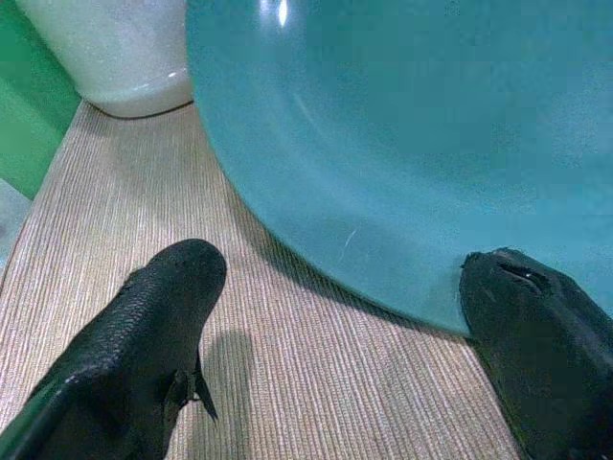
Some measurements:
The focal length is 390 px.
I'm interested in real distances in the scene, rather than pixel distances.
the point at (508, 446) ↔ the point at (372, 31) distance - 13.3 cm.
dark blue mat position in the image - Not visible.
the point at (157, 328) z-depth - 6.8 cm.
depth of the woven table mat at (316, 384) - 10.7 cm.
